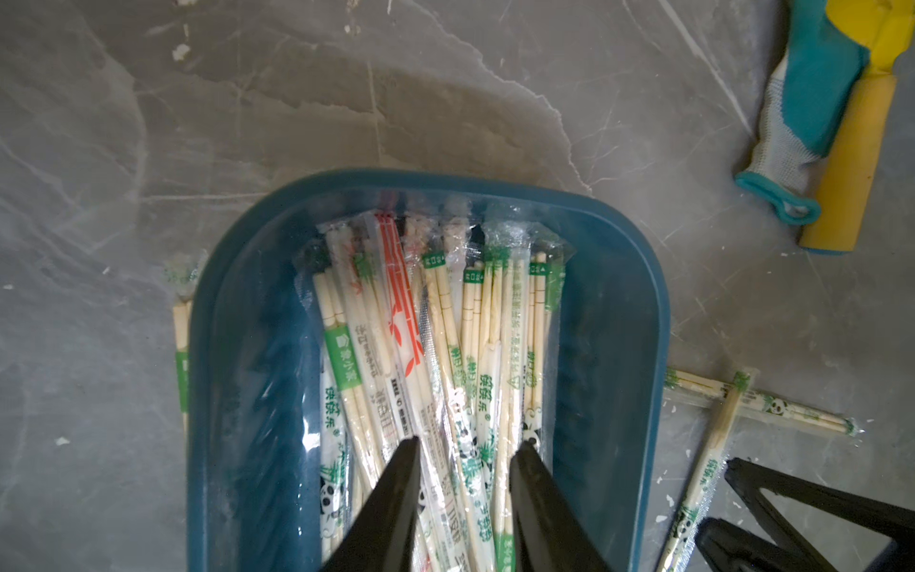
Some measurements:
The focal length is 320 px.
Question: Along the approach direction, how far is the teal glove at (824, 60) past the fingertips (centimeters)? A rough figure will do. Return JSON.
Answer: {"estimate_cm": 17}

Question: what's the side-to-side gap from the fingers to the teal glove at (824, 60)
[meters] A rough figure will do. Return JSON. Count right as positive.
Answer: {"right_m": 0.22}

